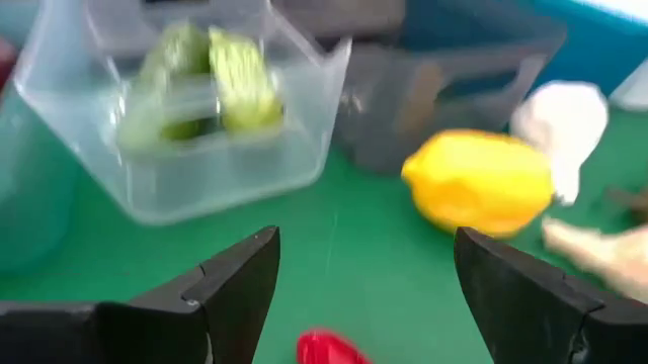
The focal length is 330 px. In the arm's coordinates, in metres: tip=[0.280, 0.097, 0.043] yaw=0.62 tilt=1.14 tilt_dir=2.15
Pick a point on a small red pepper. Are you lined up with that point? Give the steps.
Small red pepper: at (329, 348)
Spot straight below the gripper: (336, 318)
Gap right in the picture ~ -0.005 m
Gap up in the picture ~ -0.019 m
Picture right, in the arm's axes = (cos(yaw), sin(yaw)) = (cos(0.62), sin(0.62)) = (0.814, 0.581)
Picture up, in the arm's axes = (-sin(yaw), cos(yaw)) = (-0.581, 0.814)
Move = gap right * picture right + gap up * picture up = -0.005 * (0.814, 0.581) + (-0.019) * (-0.581, 0.814) = (0.007, -0.018) m
New position = tip + move = (0.280, 0.097) + (0.007, -0.018) = (0.287, 0.079) m
Distance to move = sqrt(0.007**2 + (-0.018)**2) = 0.019 m
Lined up (within 0.02 m)? 0.019 < 0.02, so yes
